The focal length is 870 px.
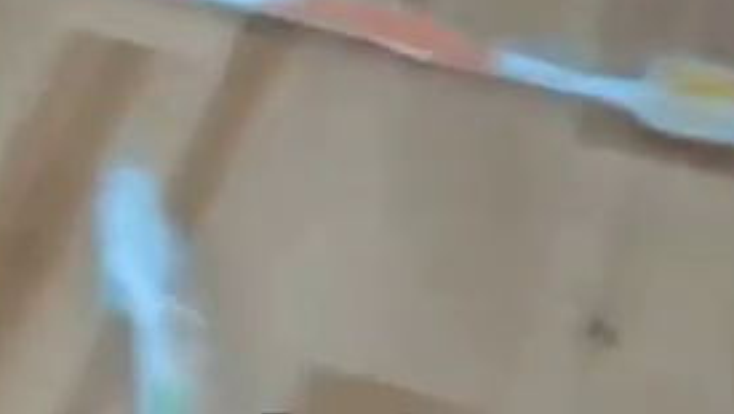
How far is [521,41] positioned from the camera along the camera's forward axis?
232 millimetres

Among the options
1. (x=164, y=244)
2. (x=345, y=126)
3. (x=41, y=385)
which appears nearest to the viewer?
(x=41, y=385)

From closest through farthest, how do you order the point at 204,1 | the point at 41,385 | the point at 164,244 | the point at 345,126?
the point at 41,385 < the point at 164,244 < the point at 345,126 < the point at 204,1

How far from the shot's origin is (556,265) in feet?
0.63

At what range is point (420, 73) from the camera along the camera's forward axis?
223 millimetres

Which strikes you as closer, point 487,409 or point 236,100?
point 487,409

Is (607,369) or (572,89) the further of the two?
(572,89)

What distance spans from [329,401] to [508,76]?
9.8cm

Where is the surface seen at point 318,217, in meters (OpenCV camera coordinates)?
(-0.011, 0.003, 0.197)

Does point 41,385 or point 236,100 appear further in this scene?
point 236,100

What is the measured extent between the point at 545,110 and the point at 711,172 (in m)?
0.04

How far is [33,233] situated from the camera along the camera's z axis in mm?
189

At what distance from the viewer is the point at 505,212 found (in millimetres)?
201

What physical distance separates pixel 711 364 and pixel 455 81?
3.50 inches

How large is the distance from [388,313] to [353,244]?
0.061 feet

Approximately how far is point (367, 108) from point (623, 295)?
2.91 inches

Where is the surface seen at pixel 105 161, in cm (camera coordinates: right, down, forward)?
(-6.2, -1.1, 20.2)

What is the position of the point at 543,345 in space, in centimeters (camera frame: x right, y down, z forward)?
(3.6, 2.9, 18.2)

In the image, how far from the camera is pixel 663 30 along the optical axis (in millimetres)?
236

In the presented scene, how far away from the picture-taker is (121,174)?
200 millimetres

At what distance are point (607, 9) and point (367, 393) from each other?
12.6 cm

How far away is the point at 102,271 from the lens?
18.5 cm

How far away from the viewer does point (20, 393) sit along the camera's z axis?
0.17 metres
